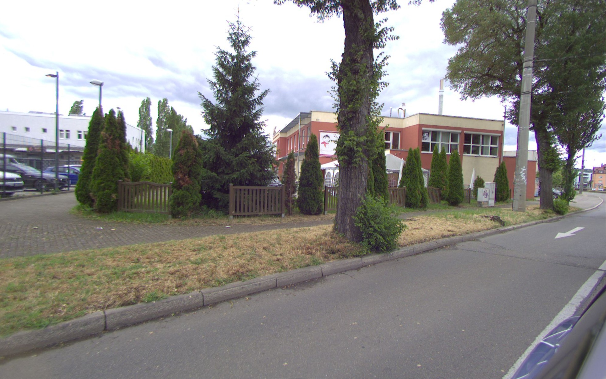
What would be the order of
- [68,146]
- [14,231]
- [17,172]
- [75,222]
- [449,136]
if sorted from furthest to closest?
[449,136]
[68,146]
[17,172]
[75,222]
[14,231]

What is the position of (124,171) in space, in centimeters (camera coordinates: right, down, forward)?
(-577, -46, 1036)

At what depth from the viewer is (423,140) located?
2650 cm

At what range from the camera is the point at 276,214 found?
1094 centimetres

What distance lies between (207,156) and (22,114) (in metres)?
64.3

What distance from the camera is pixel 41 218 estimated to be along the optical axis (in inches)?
355

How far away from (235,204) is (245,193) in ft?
5.58

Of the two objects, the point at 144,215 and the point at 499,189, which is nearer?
the point at 144,215

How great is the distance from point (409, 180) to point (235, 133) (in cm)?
916

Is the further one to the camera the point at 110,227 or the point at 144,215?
the point at 144,215

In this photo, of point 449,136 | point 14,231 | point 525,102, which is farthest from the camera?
point 449,136

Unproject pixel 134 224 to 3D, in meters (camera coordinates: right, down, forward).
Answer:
(-4.61, 1.03, 8.79)

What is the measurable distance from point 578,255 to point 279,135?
34.6 metres

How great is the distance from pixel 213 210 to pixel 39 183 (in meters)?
12.9

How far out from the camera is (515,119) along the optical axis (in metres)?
18.8

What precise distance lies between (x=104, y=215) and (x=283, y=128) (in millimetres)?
27828

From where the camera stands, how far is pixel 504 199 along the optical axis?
26208 mm

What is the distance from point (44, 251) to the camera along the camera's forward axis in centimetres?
560

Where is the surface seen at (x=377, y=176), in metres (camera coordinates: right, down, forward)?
(3.49, -0.40, 13.97)

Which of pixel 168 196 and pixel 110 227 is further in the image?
pixel 168 196

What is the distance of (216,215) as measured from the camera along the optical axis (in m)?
10.2

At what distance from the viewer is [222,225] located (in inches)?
355

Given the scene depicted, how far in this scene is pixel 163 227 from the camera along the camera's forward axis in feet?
27.4
